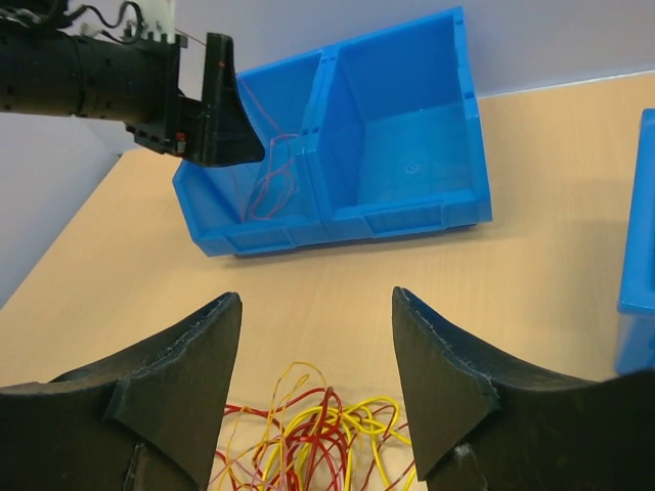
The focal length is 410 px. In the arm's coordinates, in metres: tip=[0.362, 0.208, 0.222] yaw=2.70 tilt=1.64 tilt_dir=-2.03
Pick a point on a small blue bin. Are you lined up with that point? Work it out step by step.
Small blue bin: pixel (636, 357)
Spot straight below the gripper: (424, 458)
Error right in the picture ≈ 0.142 m
Error up in the picture ≈ 0.032 m
Picture right, in the arm's axes = (cos(yaw), sin(yaw)) = (cos(2.70), sin(2.70)) = (-0.904, 0.427)
Picture up, in the arm's axes = (-sin(yaw), cos(yaw)) = (-0.427, -0.904)
Move = error right × picture right + error up × picture up = 0.142 × (-0.904, 0.427) + 0.032 × (-0.427, -0.904) = (-0.142, 0.032) m
Goal = tip + move = (0.362, 0.208) + (-0.142, 0.032) = (0.220, 0.240) m
Distance to move = √((-0.142)² + 0.032²) = 0.146 m
Lined up (within 0.02 m)? 0.146 ≥ 0.02, so no
